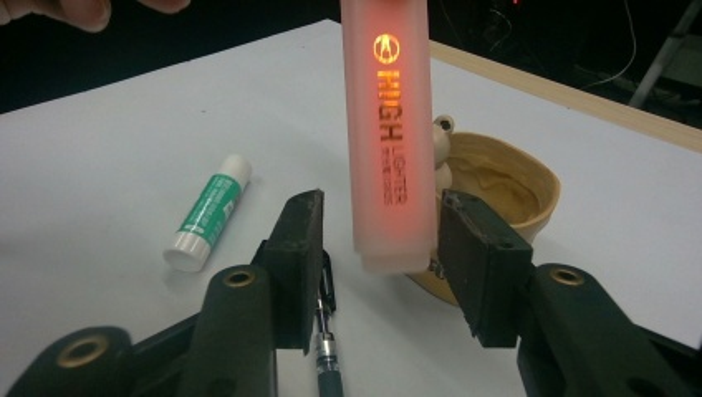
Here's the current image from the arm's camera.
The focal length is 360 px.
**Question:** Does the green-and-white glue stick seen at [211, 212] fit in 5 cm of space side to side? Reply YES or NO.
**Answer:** YES

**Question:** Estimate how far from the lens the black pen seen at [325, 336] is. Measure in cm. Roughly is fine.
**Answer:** 19 cm

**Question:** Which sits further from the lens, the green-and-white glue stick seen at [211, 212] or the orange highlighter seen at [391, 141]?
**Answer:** the green-and-white glue stick

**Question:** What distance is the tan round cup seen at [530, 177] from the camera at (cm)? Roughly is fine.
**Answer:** 20 cm

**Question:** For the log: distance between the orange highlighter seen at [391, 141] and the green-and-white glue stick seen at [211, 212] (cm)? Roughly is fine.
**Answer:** 18 cm

